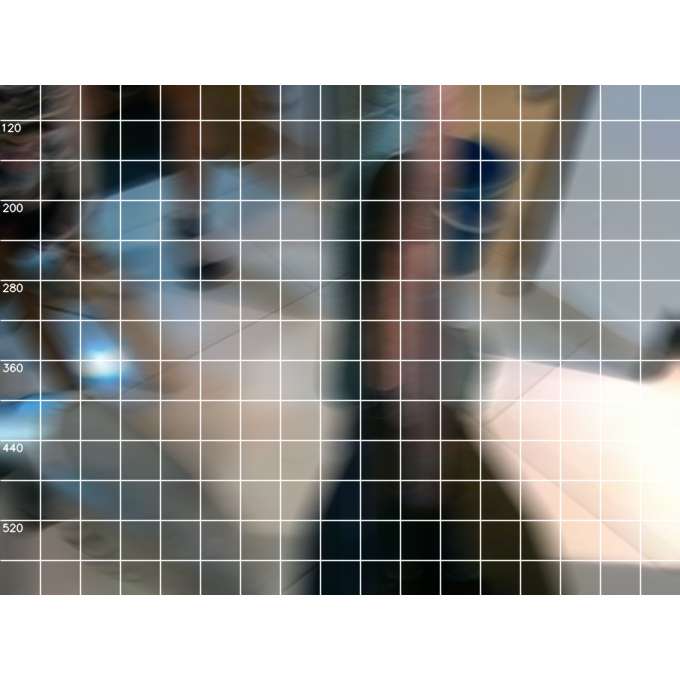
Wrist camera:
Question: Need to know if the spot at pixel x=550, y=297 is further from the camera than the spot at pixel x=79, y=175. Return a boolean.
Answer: true

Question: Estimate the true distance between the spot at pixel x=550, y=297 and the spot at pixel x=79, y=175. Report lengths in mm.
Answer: 973

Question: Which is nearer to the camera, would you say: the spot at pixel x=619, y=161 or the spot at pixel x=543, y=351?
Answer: spot at pixel x=619, y=161

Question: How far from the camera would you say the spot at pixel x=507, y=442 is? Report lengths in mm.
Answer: 1068

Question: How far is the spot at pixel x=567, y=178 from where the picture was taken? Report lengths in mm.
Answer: 1078

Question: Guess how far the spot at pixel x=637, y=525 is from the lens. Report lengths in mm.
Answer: 939

